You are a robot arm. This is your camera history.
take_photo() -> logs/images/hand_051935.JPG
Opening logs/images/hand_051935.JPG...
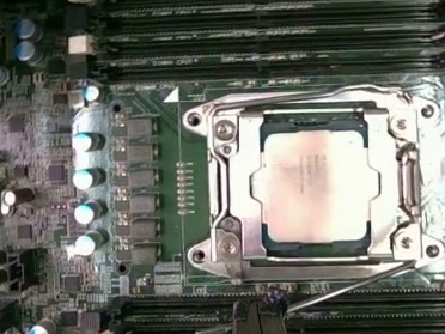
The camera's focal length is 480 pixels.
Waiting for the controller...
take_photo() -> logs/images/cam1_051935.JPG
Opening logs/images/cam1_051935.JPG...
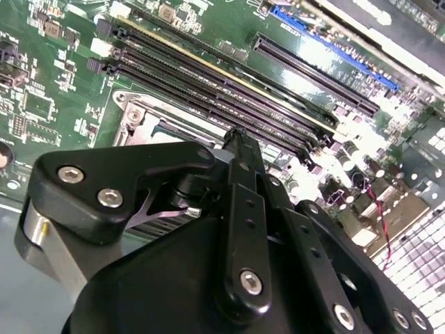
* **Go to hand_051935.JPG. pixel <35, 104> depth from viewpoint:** 8 inches.
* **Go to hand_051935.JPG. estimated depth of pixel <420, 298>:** 8 inches.
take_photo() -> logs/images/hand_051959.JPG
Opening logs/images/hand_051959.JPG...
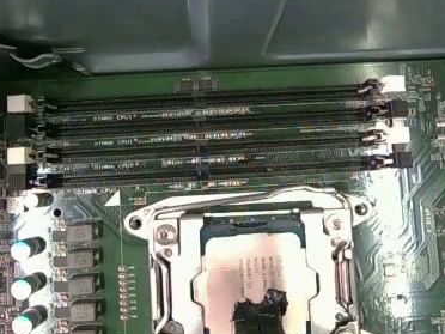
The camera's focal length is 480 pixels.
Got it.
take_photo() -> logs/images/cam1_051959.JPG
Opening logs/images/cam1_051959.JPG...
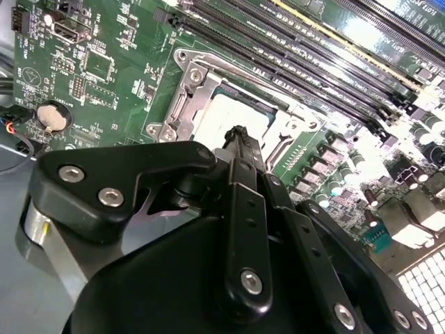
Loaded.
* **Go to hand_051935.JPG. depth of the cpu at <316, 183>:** 7 inches.
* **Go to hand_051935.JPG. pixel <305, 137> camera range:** 7 inches.
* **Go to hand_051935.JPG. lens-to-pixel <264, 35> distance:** 8 inches.
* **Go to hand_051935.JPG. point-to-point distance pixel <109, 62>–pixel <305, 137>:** 3 inches.
